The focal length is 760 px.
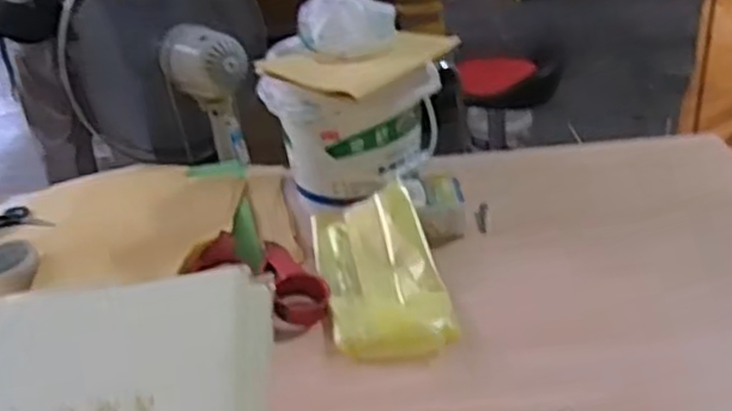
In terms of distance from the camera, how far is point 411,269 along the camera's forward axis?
1093mm

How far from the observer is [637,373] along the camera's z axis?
1.062m

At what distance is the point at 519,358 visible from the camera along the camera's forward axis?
111.7cm

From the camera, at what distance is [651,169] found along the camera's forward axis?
1.301 meters

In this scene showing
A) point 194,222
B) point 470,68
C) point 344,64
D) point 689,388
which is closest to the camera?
point 689,388

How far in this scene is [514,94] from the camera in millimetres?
2290

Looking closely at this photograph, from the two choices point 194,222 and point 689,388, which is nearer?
point 689,388

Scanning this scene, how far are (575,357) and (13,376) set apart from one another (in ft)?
2.751

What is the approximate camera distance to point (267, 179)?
4.608ft

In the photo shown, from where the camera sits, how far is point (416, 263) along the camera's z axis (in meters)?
1.097

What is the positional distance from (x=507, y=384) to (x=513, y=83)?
1351mm

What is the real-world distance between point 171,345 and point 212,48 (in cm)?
100.6

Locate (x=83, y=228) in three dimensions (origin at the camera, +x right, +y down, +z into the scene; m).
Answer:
(-0.465, 0.038, 1.273)

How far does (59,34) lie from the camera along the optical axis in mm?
2424

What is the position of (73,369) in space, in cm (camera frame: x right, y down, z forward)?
(-17.0, 9.6, 45.0)

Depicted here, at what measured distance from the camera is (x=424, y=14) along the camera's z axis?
2741 mm

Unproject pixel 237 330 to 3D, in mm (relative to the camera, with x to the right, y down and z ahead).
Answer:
(-78, 76, 467)

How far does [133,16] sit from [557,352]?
6.145 feet

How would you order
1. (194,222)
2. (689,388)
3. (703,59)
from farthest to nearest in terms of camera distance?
(703,59), (194,222), (689,388)

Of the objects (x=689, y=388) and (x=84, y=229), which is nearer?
(x=689, y=388)

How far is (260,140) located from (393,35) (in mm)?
560

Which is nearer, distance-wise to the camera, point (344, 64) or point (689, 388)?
point (689, 388)

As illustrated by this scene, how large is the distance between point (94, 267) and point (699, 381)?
899 mm
